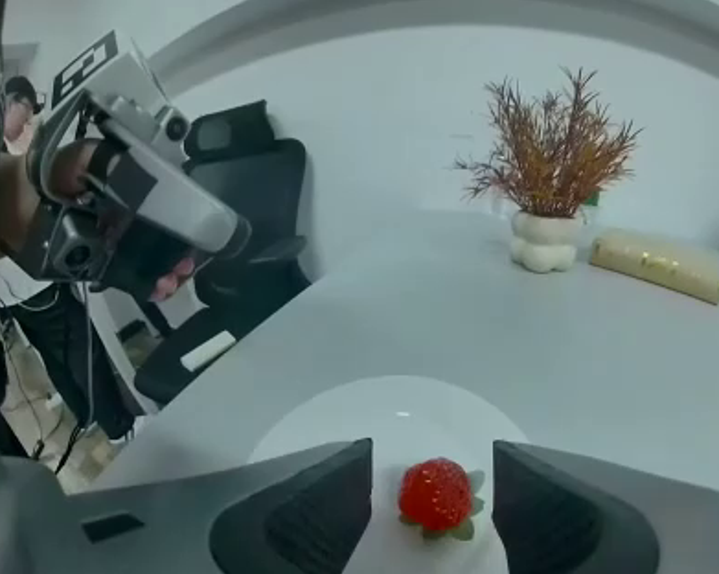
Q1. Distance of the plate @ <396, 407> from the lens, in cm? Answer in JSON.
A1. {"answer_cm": 16.0}

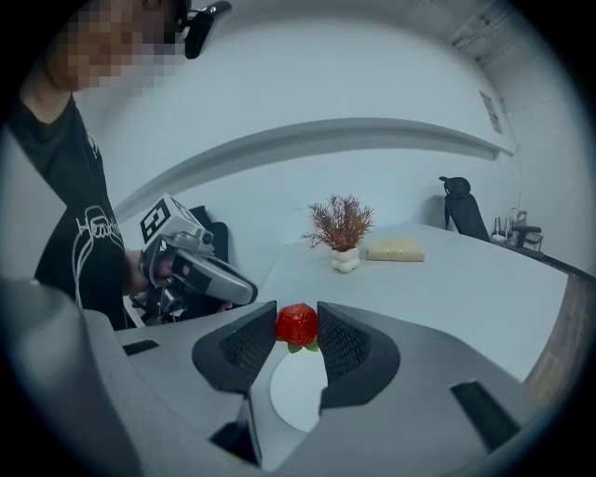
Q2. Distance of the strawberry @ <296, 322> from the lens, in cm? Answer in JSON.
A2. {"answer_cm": 9.6}

